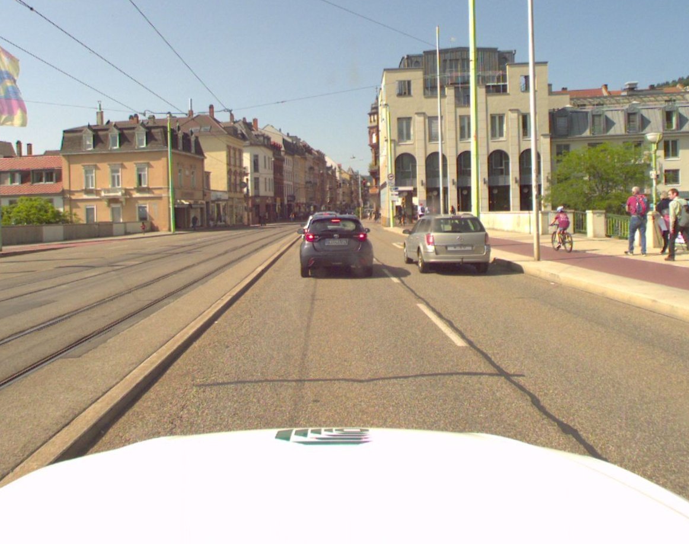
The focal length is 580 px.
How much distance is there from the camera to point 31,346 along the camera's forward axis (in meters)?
6.45

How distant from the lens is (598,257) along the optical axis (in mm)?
15397

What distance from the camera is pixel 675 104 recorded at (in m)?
56.6

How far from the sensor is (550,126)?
5267 centimetres

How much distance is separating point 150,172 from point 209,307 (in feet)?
166

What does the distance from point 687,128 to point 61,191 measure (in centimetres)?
5965

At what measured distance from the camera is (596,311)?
894 centimetres

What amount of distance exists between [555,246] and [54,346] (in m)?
17.2

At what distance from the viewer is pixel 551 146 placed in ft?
173

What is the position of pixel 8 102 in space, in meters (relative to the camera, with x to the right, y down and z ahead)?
(-15.97, -7.91, 25.69)

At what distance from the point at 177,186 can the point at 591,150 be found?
38577 mm

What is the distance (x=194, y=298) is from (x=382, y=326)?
12.6 feet

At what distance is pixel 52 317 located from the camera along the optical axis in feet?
27.2

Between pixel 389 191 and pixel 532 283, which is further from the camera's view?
pixel 389 191

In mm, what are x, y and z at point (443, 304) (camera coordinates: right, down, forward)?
(1546, 494, 9463)

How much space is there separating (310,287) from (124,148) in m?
49.7

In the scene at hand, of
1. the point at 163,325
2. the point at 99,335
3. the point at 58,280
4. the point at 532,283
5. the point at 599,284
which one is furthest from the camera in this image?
the point at 58,280

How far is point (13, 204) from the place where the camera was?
4623cm

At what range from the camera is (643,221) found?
15.4m

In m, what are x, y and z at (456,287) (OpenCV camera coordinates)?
(2.18, 0.27, 11.67)

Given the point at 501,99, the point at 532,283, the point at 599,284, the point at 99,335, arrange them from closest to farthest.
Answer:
the point at 99,335
the point at 599,284
the point at 532,283
the point at 501,99

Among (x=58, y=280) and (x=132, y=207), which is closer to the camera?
(x=58, y=280)

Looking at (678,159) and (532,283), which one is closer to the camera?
(532,283)
